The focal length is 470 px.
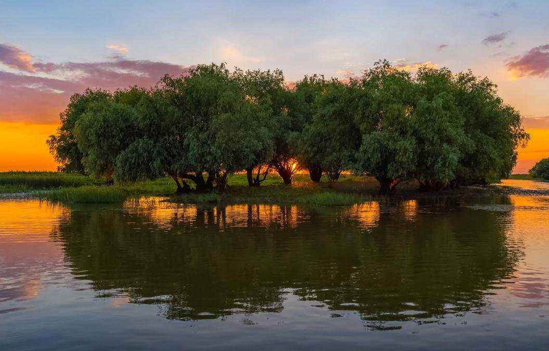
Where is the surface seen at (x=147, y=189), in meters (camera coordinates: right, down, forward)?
(-18.55, 1.97, 68.50)

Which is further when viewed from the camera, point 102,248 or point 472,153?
point 472,153

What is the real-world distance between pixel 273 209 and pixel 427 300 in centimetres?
3026

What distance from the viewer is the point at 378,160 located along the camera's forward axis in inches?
2089

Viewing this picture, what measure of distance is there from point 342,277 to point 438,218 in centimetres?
2179

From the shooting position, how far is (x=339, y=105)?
59.7 meters

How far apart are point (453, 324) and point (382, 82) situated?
180 feet

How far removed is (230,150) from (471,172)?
35.8m

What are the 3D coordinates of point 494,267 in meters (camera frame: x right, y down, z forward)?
(8.25, 3.44, 17.56)

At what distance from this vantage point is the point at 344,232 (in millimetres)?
27020

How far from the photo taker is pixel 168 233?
26686 mm

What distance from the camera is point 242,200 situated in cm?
5311

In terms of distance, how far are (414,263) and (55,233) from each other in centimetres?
1956

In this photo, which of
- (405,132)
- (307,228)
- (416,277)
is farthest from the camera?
(405,132)

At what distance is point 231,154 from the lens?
52948 millimetres

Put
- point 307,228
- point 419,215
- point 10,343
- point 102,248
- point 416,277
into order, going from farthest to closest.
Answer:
point 419,215, point 307,228, point 102,248, point 416,277, point 10,343

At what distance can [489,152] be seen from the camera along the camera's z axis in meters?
63.6

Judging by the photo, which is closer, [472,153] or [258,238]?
[258,238]

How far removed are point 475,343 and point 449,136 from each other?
4756 centimetres

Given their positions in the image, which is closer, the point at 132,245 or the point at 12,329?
the point at 12,329

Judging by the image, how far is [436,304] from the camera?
12.7 meters

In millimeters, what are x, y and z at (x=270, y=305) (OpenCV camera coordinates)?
(-99, 3510, 12708)

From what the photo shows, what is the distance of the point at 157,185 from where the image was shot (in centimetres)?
7812
